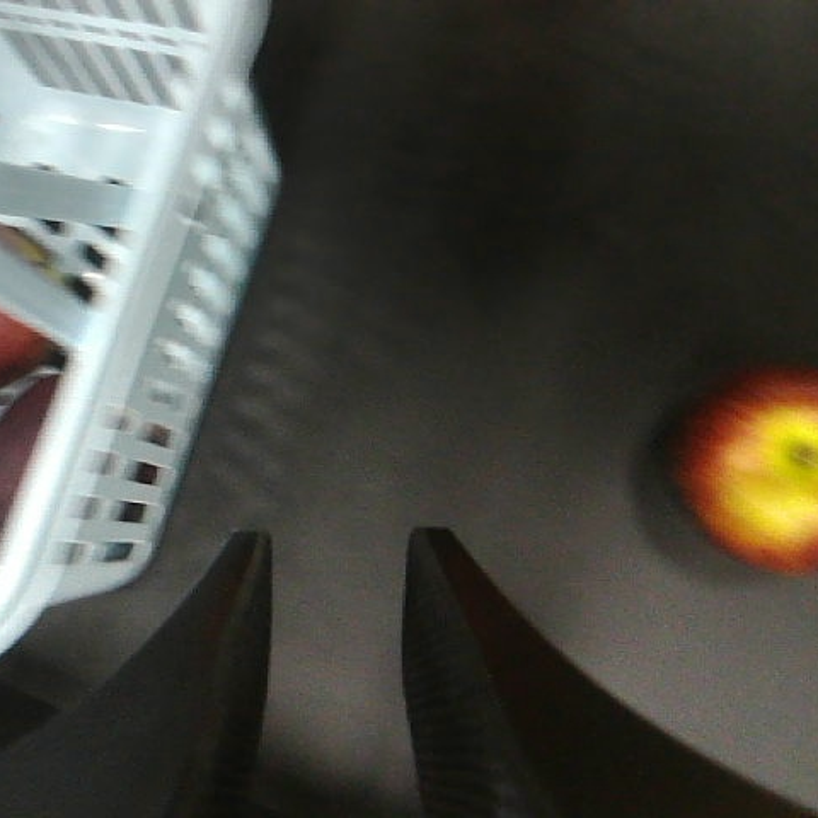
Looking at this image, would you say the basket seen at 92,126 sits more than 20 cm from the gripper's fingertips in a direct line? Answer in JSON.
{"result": true}
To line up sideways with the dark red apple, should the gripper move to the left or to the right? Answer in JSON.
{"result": "left"}
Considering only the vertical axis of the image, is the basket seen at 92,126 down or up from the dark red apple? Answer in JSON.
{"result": "up"}
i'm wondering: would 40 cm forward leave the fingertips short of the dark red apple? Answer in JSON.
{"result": false}
